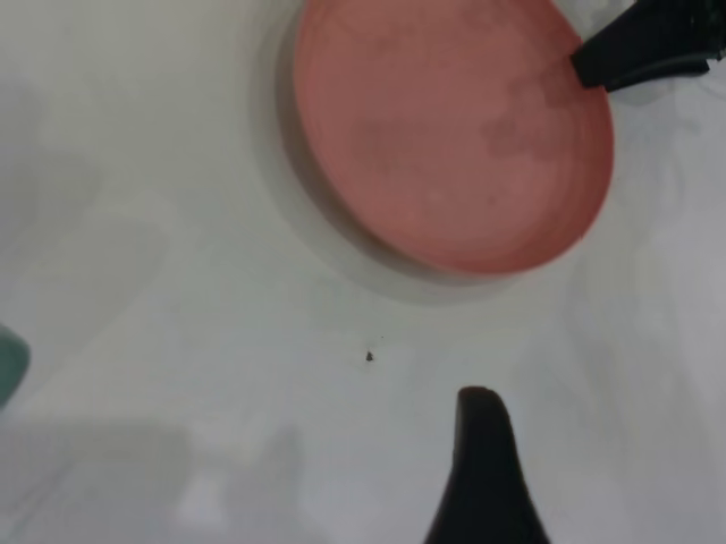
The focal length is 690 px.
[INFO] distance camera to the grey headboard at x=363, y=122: Not in view
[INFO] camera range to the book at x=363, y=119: No book visible
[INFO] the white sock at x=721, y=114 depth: Not in the image
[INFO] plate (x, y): x=455, y=126
